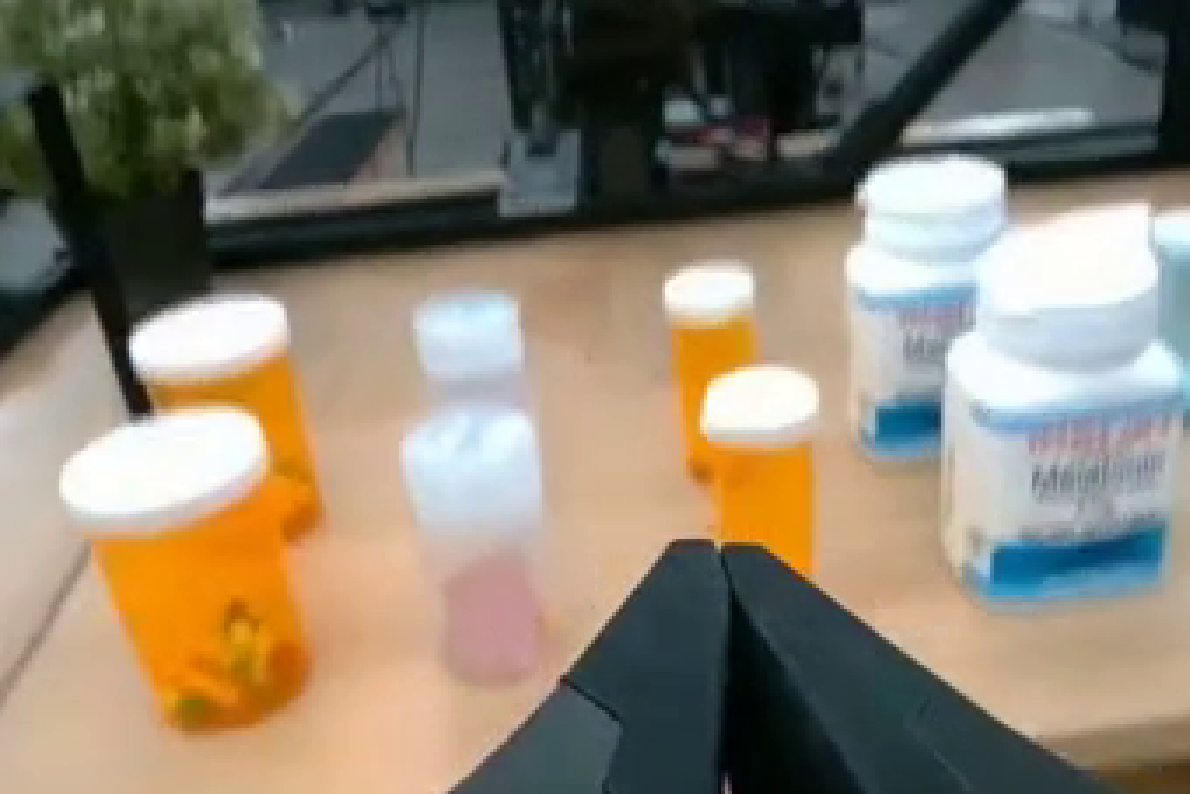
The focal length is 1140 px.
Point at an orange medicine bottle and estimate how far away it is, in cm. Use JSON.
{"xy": [162, 484], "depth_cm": 24.9}
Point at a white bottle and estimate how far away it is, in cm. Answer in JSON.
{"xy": [932, 201], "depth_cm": 31.6}
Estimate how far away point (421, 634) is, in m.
0.299
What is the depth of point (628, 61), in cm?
70.5
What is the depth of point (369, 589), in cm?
32.1
